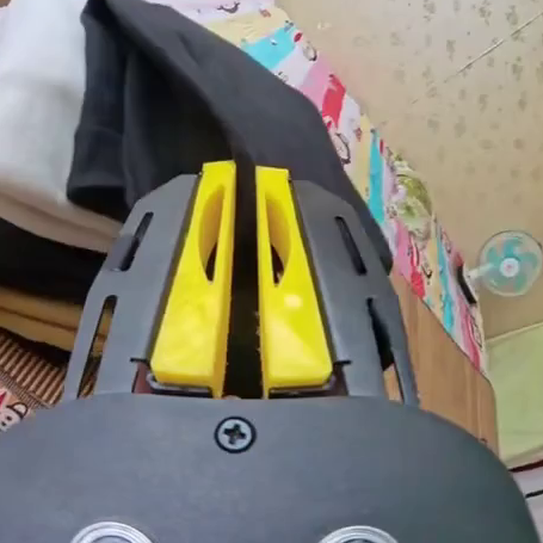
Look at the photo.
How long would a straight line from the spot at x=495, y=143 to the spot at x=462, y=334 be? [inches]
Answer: About 37.3in
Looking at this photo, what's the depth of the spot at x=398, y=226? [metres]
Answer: About 1.282m
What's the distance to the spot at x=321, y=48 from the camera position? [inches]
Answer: About 50.1in
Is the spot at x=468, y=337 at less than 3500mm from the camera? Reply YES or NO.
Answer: YES
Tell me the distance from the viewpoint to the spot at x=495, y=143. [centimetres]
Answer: About 141.8cm
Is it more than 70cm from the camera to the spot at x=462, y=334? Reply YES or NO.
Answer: YES
